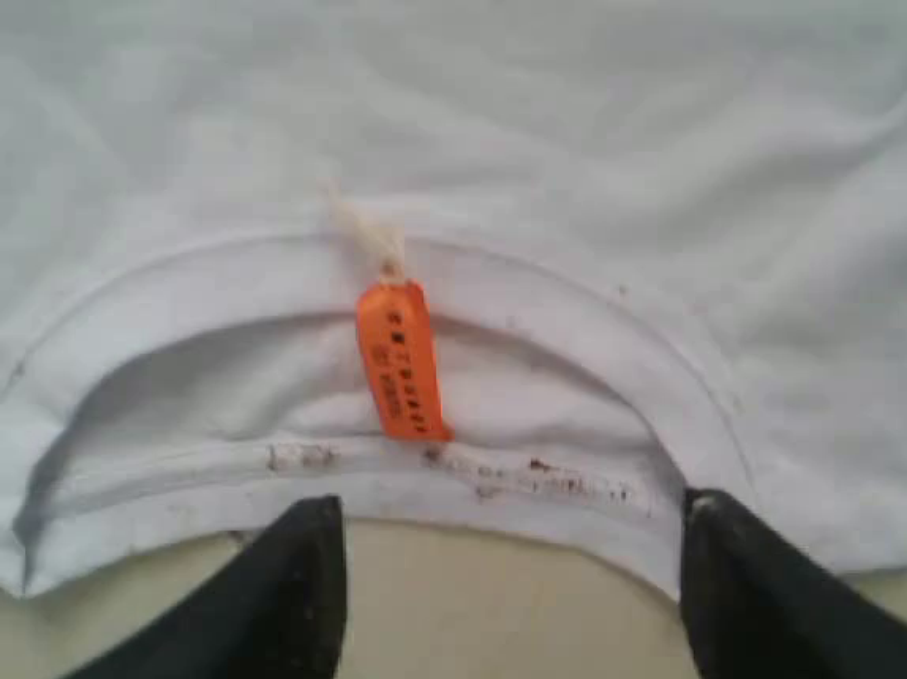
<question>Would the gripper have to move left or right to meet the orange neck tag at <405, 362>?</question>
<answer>left</answer>
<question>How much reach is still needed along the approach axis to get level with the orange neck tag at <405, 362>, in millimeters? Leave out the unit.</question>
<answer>63</answer>
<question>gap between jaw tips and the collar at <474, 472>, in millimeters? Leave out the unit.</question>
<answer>85</answer>
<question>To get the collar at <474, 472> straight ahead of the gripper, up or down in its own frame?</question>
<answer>down</answer>
